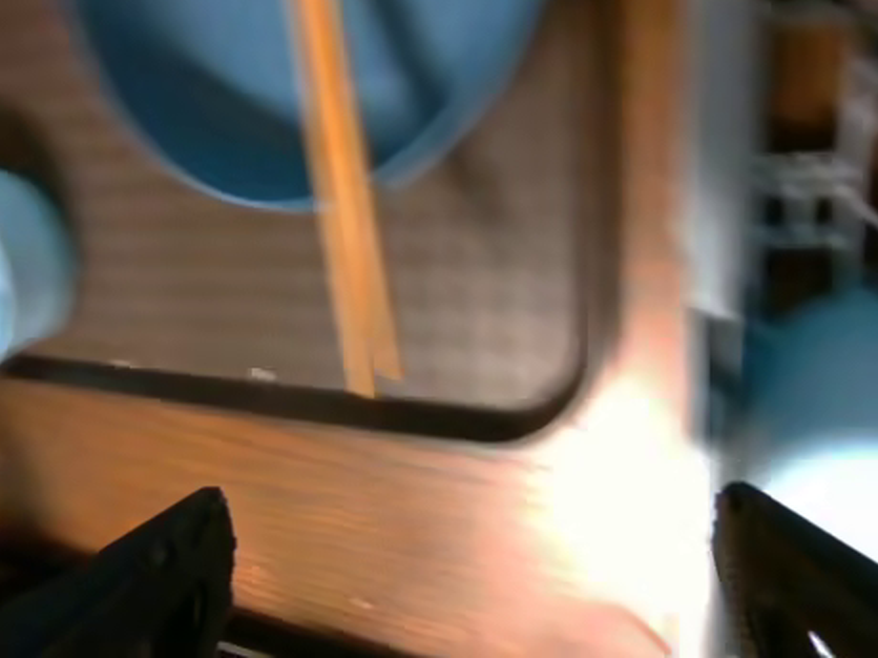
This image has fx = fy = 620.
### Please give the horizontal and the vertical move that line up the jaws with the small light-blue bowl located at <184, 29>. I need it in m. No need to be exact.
left 0.12, up 0.07

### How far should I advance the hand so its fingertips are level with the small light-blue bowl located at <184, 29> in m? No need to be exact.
0.22

